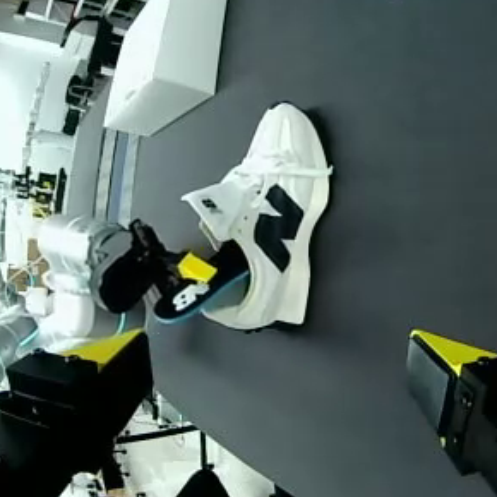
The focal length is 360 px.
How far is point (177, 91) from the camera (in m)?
0.68
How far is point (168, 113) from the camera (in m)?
0.80
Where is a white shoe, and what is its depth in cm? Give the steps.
Position in the image: (268, 204)
Opposite edges: (203, 229), (326, 207)
Size in pixels = √((326 - 203)² + (229 - 207)²) = 125 px
True size ≈ 14.7 cm
Distance = focal length × true size / size in pixels = 360 × 14.7 / 125 = 42.3 cm
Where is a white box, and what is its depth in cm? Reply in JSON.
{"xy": [165, 74], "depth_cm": 62.1}
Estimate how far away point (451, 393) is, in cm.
7.4
